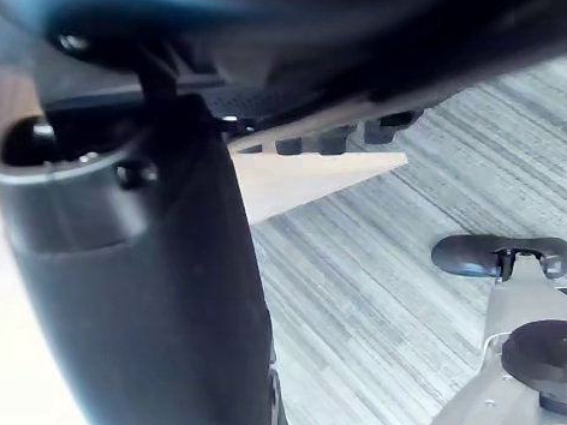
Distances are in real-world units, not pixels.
Any idea how far point (431, 204) is from point (225, 424)? Roughly is fine.
Answer: 60 centimetres
Any idea how far point (155, 399) is from point (475, 405)? Roughly is fine.
Answer: 27 centimetres
Any idea how far point (431, 231) is from point (310, 396)? Roughly is fine.
Answer: 48 centimetres
